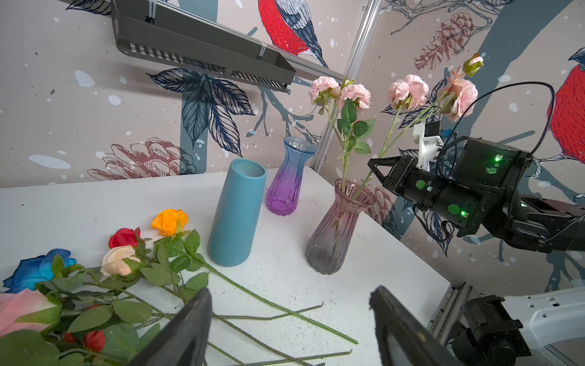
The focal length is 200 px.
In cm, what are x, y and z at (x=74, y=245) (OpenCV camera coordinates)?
(-41.7, 12.2, 39.5)

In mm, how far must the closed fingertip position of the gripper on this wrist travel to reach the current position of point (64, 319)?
352

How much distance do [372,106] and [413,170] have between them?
21.69 inches

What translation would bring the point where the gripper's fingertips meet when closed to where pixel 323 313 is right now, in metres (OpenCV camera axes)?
(0.069, 0.217, 0.343)

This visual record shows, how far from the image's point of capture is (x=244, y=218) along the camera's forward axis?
1.332 feet

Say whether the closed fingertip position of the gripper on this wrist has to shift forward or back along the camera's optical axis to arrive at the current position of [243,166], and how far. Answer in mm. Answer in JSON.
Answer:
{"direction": "forward", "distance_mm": 329}

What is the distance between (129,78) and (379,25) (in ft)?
2.848

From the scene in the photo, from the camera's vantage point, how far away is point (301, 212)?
720 millimetres

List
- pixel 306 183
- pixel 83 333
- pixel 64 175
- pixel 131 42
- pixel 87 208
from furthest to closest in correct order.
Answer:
pixel 306 183 → pixel 64 175 → pixel 87 208 → pixel 131 42 → pixel 83 333

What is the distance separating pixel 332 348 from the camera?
38.5 cm

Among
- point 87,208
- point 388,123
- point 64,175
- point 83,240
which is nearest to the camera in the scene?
point 83,240

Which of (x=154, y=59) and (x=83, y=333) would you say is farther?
(x=154, y=59)

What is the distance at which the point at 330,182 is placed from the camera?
1.060 meters

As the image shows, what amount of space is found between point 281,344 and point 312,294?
0.405 feet

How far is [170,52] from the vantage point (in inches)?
15.80

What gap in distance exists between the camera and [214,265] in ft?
1.478

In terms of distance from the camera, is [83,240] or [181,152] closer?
[83,240]

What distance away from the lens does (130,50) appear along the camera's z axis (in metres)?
0.374

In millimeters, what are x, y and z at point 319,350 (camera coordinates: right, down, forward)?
(52, 294, 375)

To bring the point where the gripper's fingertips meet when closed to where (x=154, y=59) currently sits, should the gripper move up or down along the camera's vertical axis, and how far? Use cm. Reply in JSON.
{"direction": "up", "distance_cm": 26.5}

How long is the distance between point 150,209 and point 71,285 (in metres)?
0.239

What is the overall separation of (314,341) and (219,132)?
0.623m

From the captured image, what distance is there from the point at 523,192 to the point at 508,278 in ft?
0.785

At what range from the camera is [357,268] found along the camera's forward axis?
578 mm

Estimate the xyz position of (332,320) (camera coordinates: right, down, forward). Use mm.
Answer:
(87, 278, 430)

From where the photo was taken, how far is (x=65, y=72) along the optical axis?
439mm

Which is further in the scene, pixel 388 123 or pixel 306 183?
pixel 306 183
